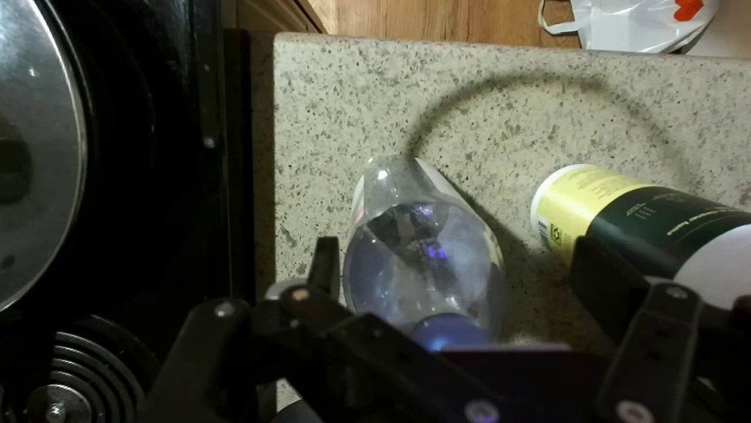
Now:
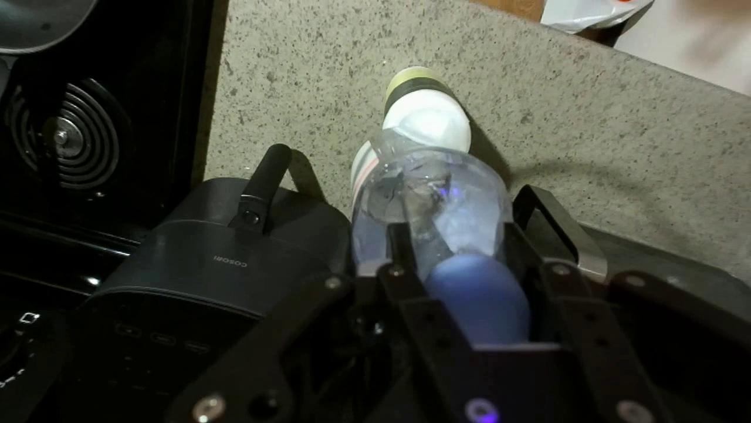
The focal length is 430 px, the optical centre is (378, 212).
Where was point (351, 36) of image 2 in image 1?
[462, 146]
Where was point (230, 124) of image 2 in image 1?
hidden
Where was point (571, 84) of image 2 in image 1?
out of view
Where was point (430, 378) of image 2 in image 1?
on the gripper
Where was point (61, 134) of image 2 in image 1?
[56, 410]
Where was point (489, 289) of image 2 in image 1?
moved
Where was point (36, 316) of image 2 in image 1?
out of view
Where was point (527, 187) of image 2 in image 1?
out of view
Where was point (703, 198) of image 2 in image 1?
out of view
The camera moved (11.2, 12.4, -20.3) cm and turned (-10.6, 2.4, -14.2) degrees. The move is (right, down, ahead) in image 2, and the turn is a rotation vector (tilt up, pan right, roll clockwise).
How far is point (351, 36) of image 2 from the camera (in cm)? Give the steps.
In image 1: (462, 146)
Lens distortion: small
Corrected for the turn = (462, 146) rotated by (10.6, -2.4, 14.2) degrees = (471, 85)
Shift in x = 471 - 351 = 120 px
Pixels from centre = 471 - 378 = 93 px
Depth = (focal length * move right - pixels from centre * move ahead) / shift = (430 * 11.2 - 93 * (-20.3)) / 120 = (4816 - (-1887.9)) / 120 = 6703.9 / 120 = 55.9 cm
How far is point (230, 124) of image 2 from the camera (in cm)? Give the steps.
In image 1: hidden, so can't triangulate
Depth by eye ~ 60.7 cm
